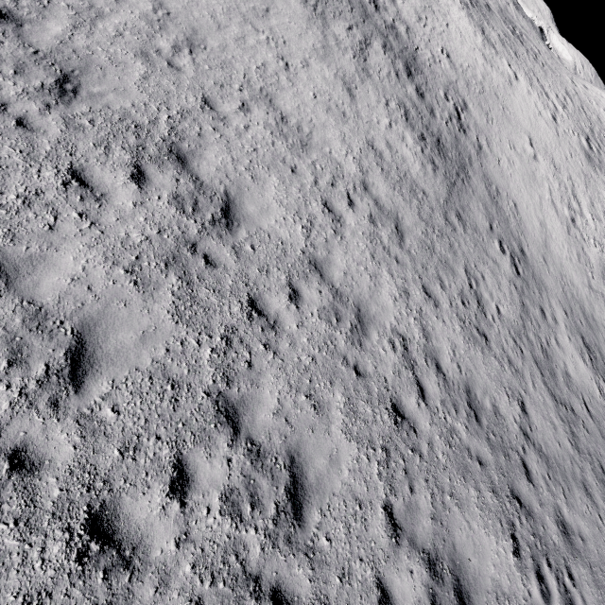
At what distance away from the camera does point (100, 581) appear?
3756mm

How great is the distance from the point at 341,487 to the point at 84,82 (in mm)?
9947

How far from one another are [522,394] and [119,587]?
11.3 metres

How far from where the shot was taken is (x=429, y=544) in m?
6.07

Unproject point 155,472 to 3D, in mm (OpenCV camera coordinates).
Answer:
(-2168, 2502, 4461)

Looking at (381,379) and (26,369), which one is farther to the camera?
(381,379)

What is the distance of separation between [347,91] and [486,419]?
40.2ft

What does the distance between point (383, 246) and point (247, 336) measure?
545cm

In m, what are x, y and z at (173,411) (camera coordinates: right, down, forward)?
(-2.08, 1.76, 4.88)

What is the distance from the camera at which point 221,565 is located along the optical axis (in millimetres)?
4379

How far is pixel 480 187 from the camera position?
569 inches

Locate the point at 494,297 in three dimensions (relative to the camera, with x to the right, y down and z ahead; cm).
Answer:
(736, -20, 1157)

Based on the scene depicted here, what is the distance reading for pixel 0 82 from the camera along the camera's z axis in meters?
5.71

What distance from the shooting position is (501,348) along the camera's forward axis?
1038 centimetres

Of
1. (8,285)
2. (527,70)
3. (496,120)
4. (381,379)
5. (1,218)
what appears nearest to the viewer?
(8,285)

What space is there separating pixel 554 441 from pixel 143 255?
509 inches

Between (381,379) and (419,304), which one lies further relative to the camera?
(419,304)

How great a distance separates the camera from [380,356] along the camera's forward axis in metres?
7.54

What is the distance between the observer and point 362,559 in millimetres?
5336

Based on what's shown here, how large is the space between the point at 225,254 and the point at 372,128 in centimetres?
869

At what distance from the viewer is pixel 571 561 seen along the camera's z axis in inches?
307

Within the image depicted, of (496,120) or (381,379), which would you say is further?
(496,120)

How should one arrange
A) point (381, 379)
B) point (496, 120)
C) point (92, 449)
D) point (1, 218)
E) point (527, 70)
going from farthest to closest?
point (527, 70) > point (496, 120) > point (381, 379) > point (1, 218) > point (92, 449)
